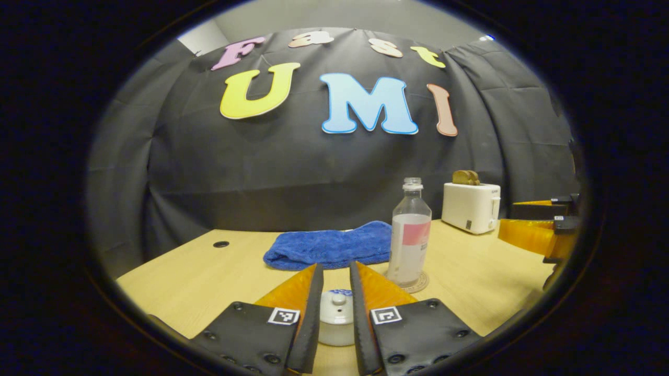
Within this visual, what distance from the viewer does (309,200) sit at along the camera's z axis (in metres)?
0.595

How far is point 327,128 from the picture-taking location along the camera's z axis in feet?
1.886

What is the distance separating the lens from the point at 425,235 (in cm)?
20.8

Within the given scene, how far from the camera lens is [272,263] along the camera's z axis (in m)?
0.336

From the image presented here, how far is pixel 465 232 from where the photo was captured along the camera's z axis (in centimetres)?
40.3

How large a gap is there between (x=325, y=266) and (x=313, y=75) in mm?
793

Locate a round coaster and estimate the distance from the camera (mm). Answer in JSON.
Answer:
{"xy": [421, 285], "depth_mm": 222}

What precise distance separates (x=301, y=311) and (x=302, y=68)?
873 mm

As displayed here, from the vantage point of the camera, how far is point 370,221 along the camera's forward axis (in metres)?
0.623

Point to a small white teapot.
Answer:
(337, 319)

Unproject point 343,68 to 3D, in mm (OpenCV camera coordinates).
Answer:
(40, -637, 564)

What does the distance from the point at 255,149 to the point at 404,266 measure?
613 millimetres

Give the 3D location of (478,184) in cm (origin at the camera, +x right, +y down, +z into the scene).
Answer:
(47.8, -2.8, 40.5)

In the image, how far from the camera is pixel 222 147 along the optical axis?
21.12 inches

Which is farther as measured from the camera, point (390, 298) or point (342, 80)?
point (342, 80)

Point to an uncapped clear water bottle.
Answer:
[410,240]

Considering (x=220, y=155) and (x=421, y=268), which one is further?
(x=220, y=155)

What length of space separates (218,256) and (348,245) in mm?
374

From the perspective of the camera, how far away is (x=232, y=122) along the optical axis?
53.2 centimetres

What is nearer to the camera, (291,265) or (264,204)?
(291,265)
